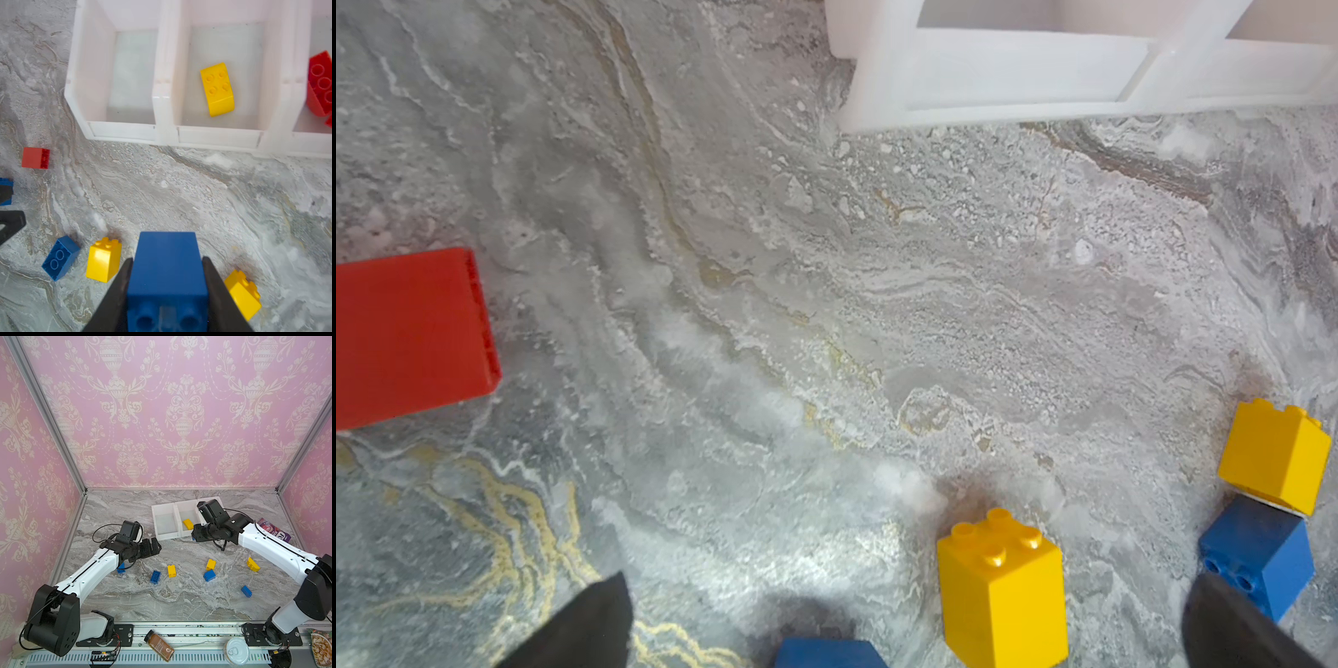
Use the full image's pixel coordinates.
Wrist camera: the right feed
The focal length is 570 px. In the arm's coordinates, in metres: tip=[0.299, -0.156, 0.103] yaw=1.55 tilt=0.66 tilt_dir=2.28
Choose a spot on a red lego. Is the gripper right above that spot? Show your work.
Red lego: at (351, 343)
Where the gripper would land: (748, 446)
Gap right in the image ≈ -0.085 m
Gap up in the image ≈ 0.038 m
Image right, in the arm's axes = (cos(yaw), sin(yaw)) = (cos(1.55), sin(1.55)) = (0.021, 1.000)
Image up, in the arm's axes = (-sin(yaw), cos(yaw)) = (-1.000, 0.021)
Move = gap right × image right + gap up × image up = -0.085 × (0.021, 1.000) + 0.038 × (-1.000, 0.021) = (-0.040, -0.084) m
New position = tip + move = (0.299, -0.156) + (-0.040, -0.084) = (0.259, -0.240) m
Length of the move = √((-0.040)² + (-0.084)²) = 0.093 m
Lined up (within 0.02 m)? 0.093 ≥ 0.02, so no
